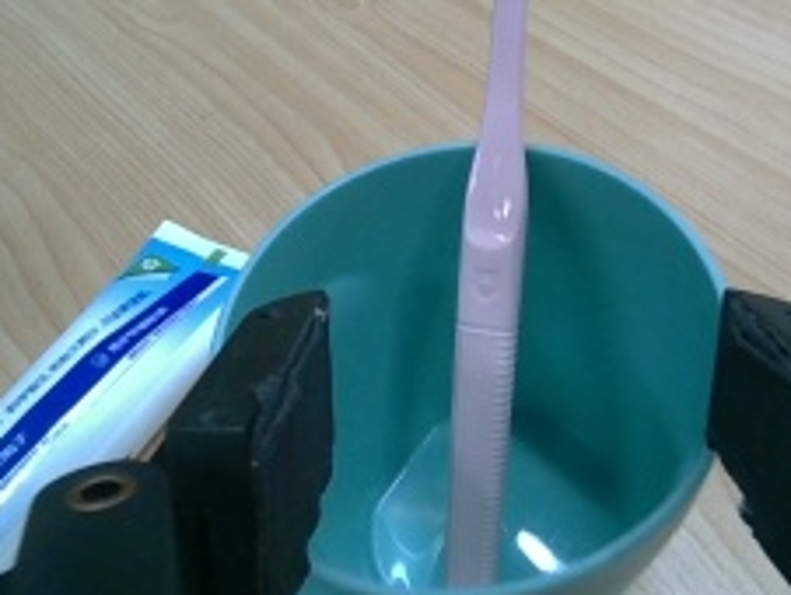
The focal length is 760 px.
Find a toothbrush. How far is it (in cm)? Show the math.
Pixel: (498, 204)
Opposite edges: (464, 234), (523, 237)
Size in the image = sqrt((523 - 464)^2 + (237 - 234)^2) = 59 px
Actual size: about 1.1 cm
Depth = focal length * actual size / size in the image = 760 * 1.1 / 59 = 14.2 cm
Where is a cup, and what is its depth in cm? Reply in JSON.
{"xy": [621, 306], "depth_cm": 16.1}
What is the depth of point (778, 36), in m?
0.310
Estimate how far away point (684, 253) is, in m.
0.135
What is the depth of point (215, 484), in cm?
7.1
